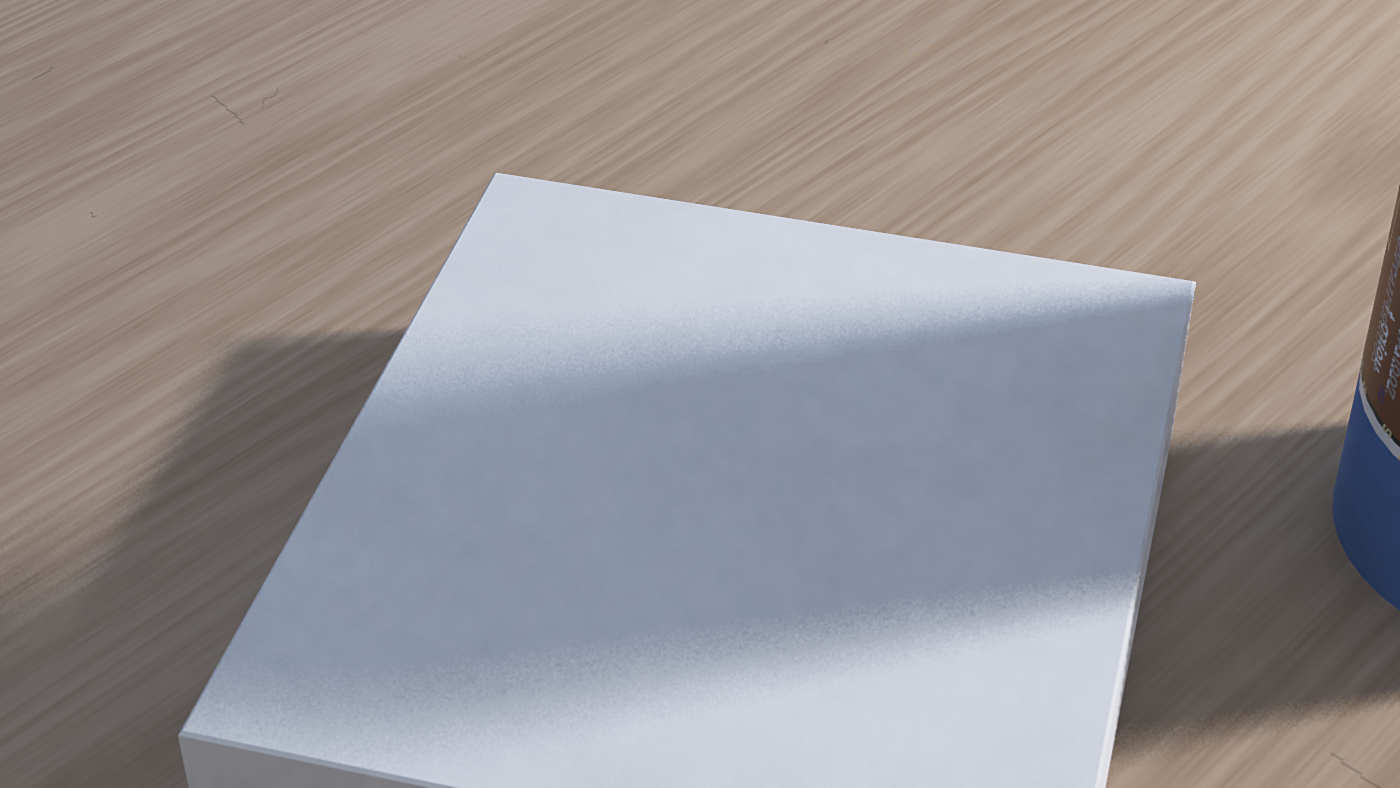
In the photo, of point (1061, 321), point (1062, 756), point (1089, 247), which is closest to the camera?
point (1062, 756)

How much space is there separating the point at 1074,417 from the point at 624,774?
0.472 feet

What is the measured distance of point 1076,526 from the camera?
540 millimetres

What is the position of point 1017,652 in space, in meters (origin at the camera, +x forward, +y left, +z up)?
(0.512, -0.065, -0.053)

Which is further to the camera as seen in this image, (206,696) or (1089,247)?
(1089,247)

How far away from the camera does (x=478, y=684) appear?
506 mm

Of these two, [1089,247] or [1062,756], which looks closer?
[1062,756]

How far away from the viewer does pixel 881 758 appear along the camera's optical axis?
491 millimetres

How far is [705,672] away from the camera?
508mm

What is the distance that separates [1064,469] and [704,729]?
11.0 cm

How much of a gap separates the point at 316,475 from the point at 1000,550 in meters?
0.18

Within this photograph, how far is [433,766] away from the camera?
1.607 ft

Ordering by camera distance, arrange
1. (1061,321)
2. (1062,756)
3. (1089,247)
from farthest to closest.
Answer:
(1089,247)
(1061,321)
(1062,756)

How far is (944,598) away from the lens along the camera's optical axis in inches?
20.63

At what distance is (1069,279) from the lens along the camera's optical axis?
1.987ft

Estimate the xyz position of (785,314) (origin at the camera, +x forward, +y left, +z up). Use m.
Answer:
(0.596, -0.020, 0.019)

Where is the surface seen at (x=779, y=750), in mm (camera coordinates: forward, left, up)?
(493, -16, -70)

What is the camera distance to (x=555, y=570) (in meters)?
0.53

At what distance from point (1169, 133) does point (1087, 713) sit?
0.930ft

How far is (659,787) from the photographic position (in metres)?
0.49

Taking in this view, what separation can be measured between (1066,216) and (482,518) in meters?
0.24

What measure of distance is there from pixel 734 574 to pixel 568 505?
0.04 m
